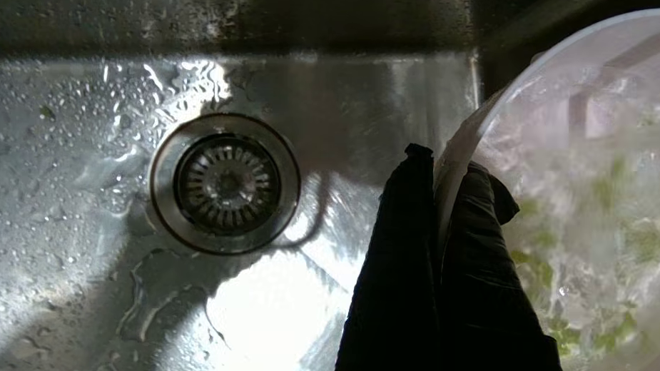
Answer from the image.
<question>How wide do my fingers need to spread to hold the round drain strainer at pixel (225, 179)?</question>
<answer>0.114 m</answer>
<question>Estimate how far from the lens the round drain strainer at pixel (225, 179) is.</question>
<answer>0.377 m</answer>
